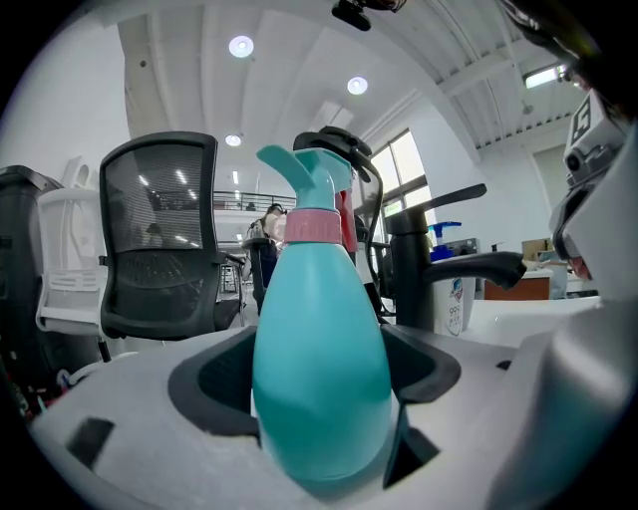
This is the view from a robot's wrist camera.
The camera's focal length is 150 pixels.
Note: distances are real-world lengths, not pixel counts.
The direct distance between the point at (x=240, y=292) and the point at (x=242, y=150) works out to 587.5 centimetres.
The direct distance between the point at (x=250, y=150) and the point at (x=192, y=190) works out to 591.8 centimetres.
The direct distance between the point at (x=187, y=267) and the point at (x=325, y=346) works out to 50.6 centimetres.
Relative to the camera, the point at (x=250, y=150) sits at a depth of 454.5 centimetres.
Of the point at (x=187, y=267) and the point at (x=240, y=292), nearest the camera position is the point at (x=187, y=267).
